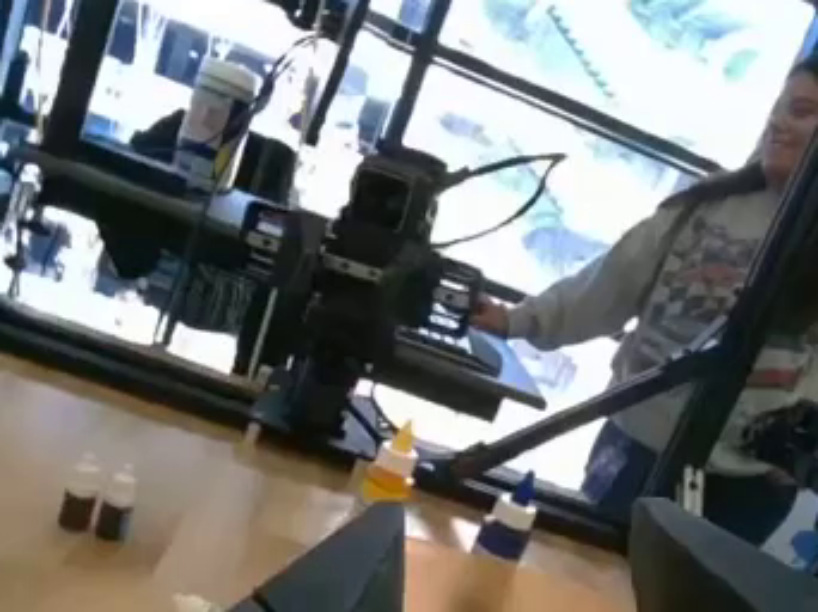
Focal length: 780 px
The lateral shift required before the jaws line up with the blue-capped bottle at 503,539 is 4.0 cm to the right.
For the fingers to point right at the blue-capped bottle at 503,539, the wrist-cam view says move down.
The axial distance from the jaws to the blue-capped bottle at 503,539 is 37.1 cm.
